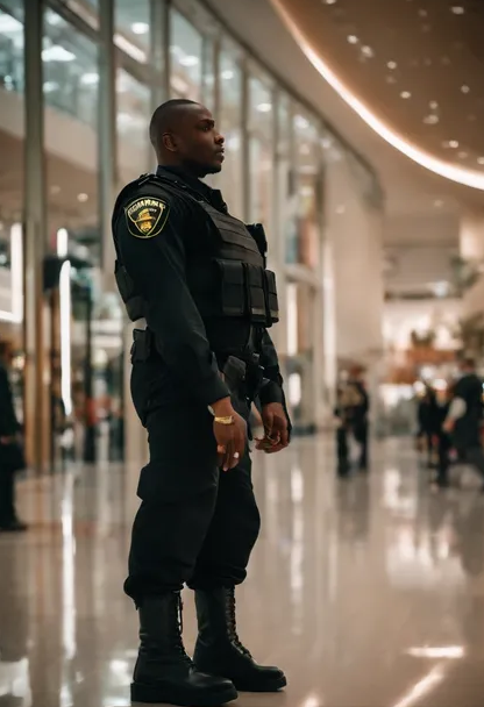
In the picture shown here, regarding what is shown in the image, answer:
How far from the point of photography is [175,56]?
21296mm

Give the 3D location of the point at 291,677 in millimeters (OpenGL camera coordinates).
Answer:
(139, -909, -3665)

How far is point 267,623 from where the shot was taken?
468 cm

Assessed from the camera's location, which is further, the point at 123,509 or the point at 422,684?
the point at 123,509

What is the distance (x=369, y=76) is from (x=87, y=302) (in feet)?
36.3

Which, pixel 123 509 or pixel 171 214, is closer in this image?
pixel 171 214

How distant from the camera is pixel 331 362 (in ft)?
111

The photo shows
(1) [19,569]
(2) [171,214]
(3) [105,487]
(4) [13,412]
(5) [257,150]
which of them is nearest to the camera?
(2) [171,214]

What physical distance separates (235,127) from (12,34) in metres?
10.5

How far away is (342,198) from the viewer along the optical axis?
27557 millimetres

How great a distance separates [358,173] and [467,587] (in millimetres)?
13329

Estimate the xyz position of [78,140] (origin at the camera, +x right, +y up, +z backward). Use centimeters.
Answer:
(-219, 286, -1758)

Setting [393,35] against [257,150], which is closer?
[393,35]

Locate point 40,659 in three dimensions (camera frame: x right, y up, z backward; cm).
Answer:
(-62, -95, -404)

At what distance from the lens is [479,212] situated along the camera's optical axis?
35.5 feet

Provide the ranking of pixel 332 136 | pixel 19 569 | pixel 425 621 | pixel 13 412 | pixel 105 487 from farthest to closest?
pixel 332 136
pixel 105 487
pixel 13 412
pixel 19 569
pixel 425 621

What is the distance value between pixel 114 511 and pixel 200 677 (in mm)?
6989

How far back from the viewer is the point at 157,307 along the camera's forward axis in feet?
10.2

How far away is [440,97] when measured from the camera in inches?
298

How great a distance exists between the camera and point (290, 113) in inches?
1096

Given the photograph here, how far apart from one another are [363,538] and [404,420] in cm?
2719

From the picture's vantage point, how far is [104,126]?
17.9 m

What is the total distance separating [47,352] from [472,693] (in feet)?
46.4
